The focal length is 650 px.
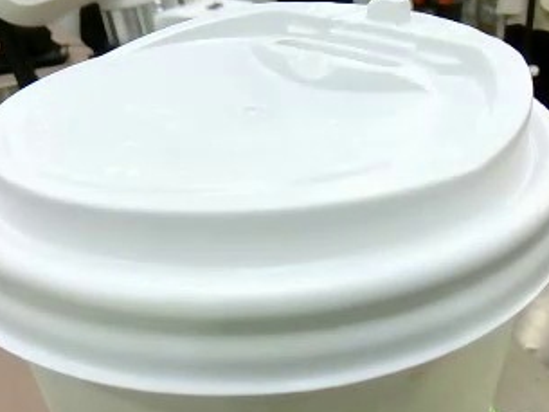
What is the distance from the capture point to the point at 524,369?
2.425 feet

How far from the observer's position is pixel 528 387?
0.71 metres

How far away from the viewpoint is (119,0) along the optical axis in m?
0.49

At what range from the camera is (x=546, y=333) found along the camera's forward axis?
225.2 centimetres
